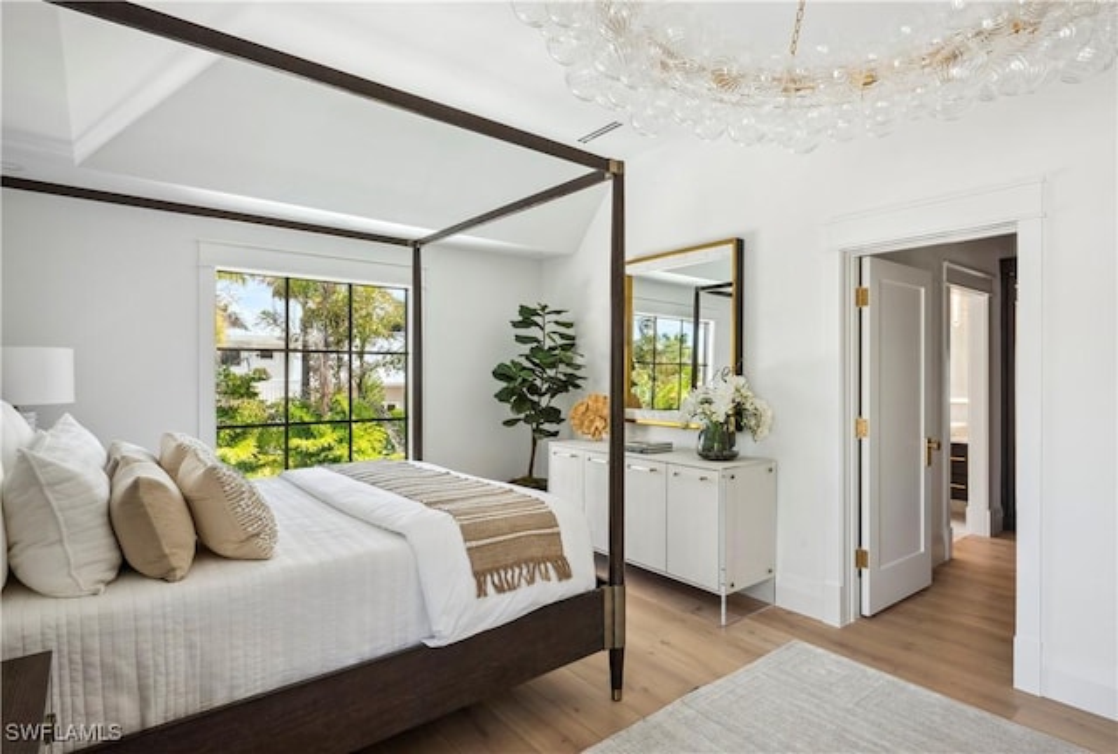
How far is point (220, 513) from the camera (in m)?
1.83
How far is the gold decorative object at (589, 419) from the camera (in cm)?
440.2
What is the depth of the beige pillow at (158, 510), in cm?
164.7
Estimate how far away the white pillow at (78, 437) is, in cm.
216.8
